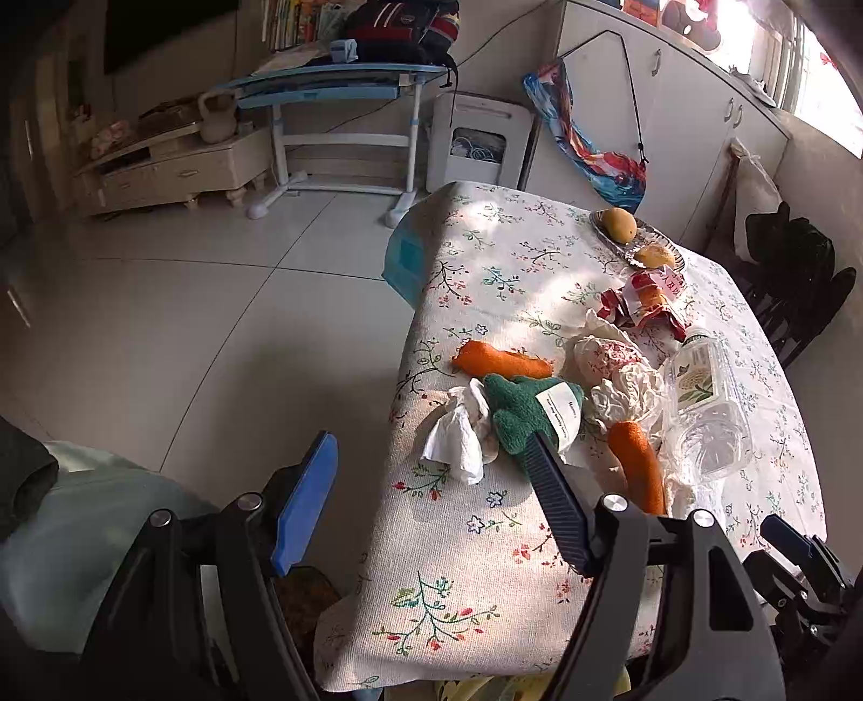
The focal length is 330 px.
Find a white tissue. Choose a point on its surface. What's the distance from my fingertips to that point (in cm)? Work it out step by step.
Where the fingertips would meet: pixel (428, 437), depth: about 13.1 cm
White tissue: pixel (463, 439), depth: about 15.9 cm
Forward = object depth - fingertip depth = 15.9 - 13.1 = 2.8 cm
Right of the fingertips: about 1.7 cm
Down from the fingertips: about 0.9 cm
Distance = sqrt(forward^2 + right^2 + down^2) = sqrt(2.8^2 + 1.7^2 + 0.9^2) = 3.4 cm
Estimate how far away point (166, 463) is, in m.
0.52
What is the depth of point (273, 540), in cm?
6.4
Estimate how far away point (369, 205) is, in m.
1.23
